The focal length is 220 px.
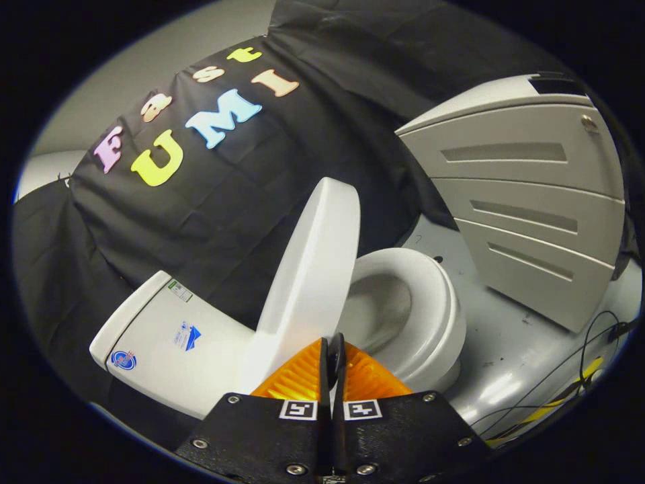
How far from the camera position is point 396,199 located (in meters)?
1.051

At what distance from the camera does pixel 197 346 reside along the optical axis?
0.994 feet

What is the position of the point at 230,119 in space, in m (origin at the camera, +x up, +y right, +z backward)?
(0.724, -0.485, -0.899)

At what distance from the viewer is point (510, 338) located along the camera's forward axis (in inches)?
12.43

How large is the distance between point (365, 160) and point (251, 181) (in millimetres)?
553

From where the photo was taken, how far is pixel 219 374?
10.90 inches

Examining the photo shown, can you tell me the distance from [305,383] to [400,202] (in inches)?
43.14

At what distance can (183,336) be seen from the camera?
0.299 m

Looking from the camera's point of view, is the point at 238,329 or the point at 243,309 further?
the point at 243,309

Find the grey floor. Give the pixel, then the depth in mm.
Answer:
[503, 343], 321 mm

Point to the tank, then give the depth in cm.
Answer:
(167,343), 26.1 cm

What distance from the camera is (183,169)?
2.981 ft

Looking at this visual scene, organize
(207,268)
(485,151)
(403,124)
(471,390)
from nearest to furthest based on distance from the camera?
(485,151) < (471,390) < (403,124) < (207,268)

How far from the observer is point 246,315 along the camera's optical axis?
1.026 meters

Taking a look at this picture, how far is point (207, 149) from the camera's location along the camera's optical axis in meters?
0.908

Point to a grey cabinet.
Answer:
(531,201)

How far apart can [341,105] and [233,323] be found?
3.773ft

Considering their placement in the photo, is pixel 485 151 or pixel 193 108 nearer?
pixel 485 151

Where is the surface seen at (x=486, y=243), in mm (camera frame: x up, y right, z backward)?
(2, 307, -331)

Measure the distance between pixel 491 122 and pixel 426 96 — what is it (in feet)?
2.543
